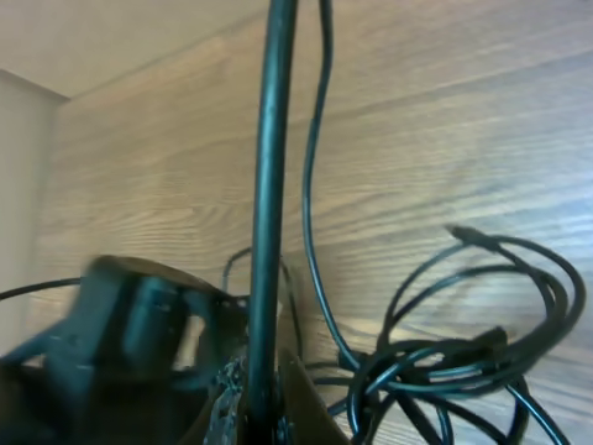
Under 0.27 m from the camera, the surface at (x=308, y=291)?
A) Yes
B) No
B)

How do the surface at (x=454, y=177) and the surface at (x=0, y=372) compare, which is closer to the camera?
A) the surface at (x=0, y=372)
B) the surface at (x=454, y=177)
A)

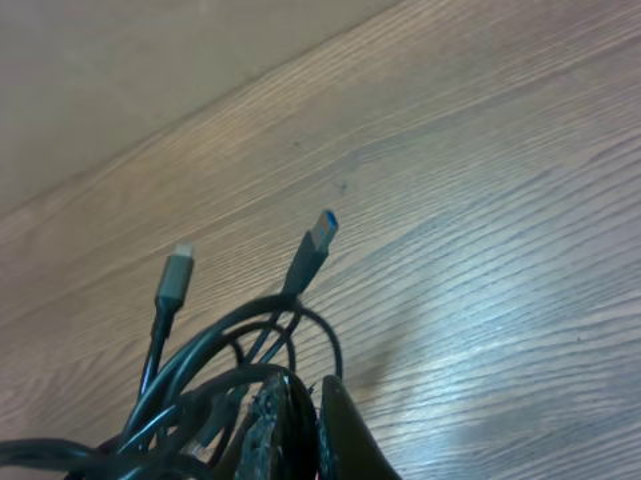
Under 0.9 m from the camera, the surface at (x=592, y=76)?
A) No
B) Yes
B)

